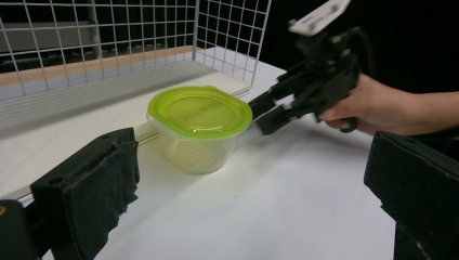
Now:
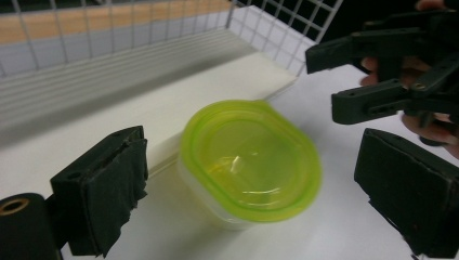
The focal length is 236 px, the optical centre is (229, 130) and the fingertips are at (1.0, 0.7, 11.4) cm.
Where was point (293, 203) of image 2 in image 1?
[232, 129]
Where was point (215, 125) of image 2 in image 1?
[174, 99]
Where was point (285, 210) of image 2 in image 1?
[226, 132]
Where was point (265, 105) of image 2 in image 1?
[212, 88]
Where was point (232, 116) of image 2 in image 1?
[187, 95]
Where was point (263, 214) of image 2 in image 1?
[212, 135]
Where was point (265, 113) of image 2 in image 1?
[212, 92]
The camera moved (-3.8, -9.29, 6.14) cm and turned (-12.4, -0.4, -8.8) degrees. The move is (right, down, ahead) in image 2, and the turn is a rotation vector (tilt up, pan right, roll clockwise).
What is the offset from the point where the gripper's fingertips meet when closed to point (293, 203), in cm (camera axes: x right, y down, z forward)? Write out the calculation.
Match in image 1: (232, 129)
Lens distortion: small
With the camera's turn undone = (232, 129) rotated by (12.4, 0.4, 8.8) degrees = (238, 78)
Parallax in y = 78 − 203 = -125 px
Pixels from centre = 78 − 130 = -52 px
Depth = (focal length × move down − pixels from centre × move ahead) / parallax = (236 × (-9.29) − (-52) × 6.14) / (-125) = (-2192.44 − (-319.28)) / (-125) = -1873.16 / (-125) = 15.0 cm
Right of the camera = (x − centre x) × depth / focal length = (293 − 229) × 15.0 / 236 = 4.1 cm
Down from the camera = (y − centre y) × depth / focal length = (203 − 130) × 15.0 / 236 = 4.6 cm
From the fingertips = (right, down, depth) − fingertips = (4.1, 4.6, 15.0) − (1.0, 0.7, 11.4) = (3.1, 3.9, 3.6) cm
Would closing now pinch that exact spot? no
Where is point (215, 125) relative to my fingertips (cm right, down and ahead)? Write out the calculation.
Match in image 1: (174, 99)
Lens distortion: small
With the camera's turn undone = (174, 99) rotated by (12.4, 0.4, 8.8) degrees = (182, 36)
Parallax in y = 36 − 125 = -89 px
Pixels from centre = 36 − 130 = -94 px
Depth = (focal length × move down − pixels from centre × move ahead) / parallax = (236 × (-9.29) − (-94) × 6.14) / (-89) = (-2192.44 − (-577.16)) / (-89) = -1615.28 / (-89) = 18.1 cm
Right of the camera = (x − centre x) × depth / focal length = (215 − 229) × 18.1 / 236 = -1.1 cm
Down from the camera = (y − centre y) × depth / focal length = (125 − 130) × 18.1 / 236 = -0.4 cm
From the fingertips = (right, down, depth) − fingertips = (-1.1, -0.4, 18.1) − (1.0, 0.7, 11.4) = (-2.1, -1.1, 6.7) cm
Would closing now pinch that exact spot? no
